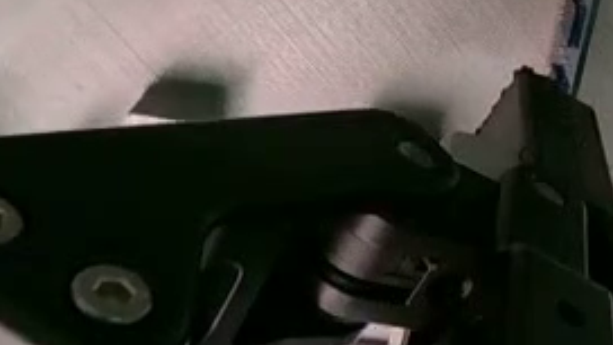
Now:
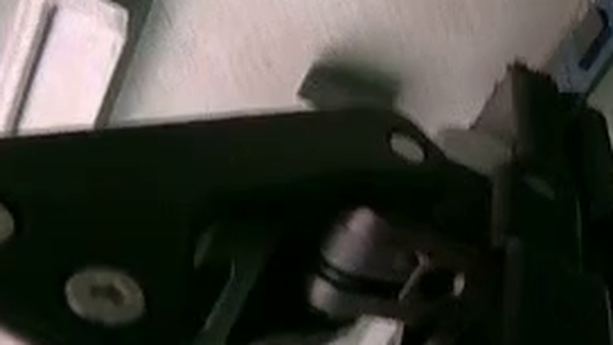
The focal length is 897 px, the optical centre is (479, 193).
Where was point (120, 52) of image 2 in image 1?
hidden
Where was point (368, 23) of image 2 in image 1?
[396, 69]
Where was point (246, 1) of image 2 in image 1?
[294, 84]
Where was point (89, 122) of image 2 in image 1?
hidden
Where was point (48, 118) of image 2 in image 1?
hidden
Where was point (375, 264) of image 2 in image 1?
moved
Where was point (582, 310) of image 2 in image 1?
on the gripper
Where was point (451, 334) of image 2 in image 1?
on the gripper
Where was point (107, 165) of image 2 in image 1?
on the gripper
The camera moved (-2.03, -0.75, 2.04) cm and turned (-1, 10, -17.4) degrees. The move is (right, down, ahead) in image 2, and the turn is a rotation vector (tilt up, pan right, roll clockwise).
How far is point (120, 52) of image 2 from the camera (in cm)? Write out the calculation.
Match in image 1: hidden, so can't triangulate
Estimated depth ≈ 15.5 cm
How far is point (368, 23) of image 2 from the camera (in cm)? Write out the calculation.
Match in image 1: (396, 69)
Lens distortion: small
Corrected for the turn = (396, 69) rotated by (1, -10, 17.4) degrees = (281, 6)
Parallax in x = 281 − 368 = -87 px
Pixels from centre = 281 − 479 = -198 px
Depth = (focal length × move right − pixels from centre × move ahead) ÷ parallax = (897 × (-2.03) − (-198) × 2.04) ÷ (-87) = (-1820.91 − (-403.92)) ÷ (-87) = -1416.99 ÷ (-87) = 16.3 cm
